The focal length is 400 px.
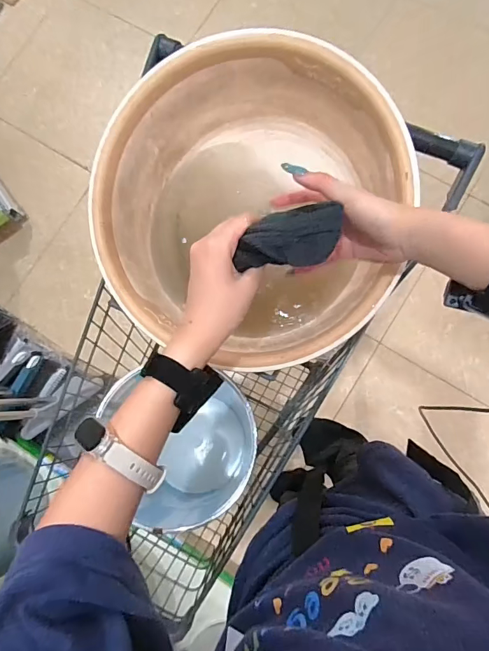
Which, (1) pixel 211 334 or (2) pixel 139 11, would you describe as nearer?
(1) pixel 211 334

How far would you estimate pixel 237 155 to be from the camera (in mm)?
547

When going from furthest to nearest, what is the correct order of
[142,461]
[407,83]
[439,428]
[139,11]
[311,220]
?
[139,11] → [407,83] → [439,428] → [311,220] → [142,461]

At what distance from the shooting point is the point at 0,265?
5.146 ft

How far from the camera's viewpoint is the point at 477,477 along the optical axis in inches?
47.81

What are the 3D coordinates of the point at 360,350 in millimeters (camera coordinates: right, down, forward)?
(382, 83, 1306)

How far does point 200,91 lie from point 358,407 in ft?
3.58

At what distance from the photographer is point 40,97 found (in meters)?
1.59

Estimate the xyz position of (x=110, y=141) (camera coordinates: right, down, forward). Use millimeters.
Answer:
(-149, -205, 439)

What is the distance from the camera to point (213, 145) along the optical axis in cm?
54.0

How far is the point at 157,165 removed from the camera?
52.4 cm

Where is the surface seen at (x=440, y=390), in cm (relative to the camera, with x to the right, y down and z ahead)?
(64.0, 21.1, 129.2)

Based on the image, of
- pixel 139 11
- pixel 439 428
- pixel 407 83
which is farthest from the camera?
pixel 139 11

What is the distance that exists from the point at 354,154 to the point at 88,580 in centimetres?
49.5

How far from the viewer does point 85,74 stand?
1.55 meters

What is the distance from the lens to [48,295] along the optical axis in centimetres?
150.1

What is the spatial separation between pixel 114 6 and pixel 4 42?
53.9 centimetres

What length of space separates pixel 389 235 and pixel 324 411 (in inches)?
41.19

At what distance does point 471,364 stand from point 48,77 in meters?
1.92

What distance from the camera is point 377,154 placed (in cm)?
43.0

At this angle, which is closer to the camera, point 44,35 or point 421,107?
point 421,107

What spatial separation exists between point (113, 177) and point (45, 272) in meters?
1.19

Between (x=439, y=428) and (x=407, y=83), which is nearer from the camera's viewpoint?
(x=439, y=428)
